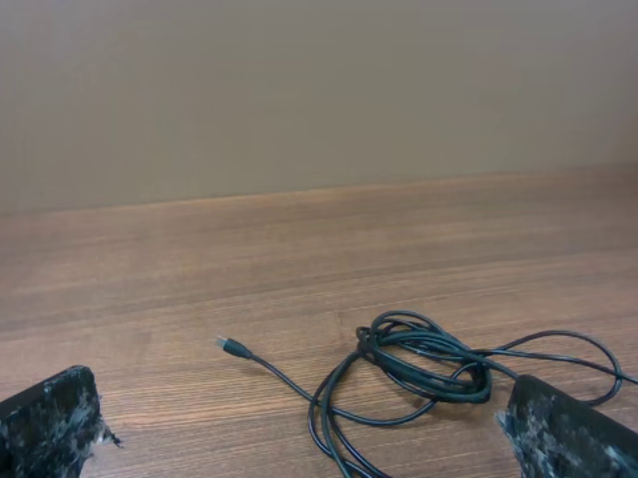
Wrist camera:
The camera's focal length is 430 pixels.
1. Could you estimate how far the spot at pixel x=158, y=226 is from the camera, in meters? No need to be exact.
around 0.54 m
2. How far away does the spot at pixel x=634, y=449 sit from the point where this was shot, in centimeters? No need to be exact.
around 6 cm
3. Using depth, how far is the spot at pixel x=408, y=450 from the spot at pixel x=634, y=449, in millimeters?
around 230 mm
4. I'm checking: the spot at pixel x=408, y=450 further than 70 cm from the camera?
no
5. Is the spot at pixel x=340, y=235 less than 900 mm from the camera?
yes
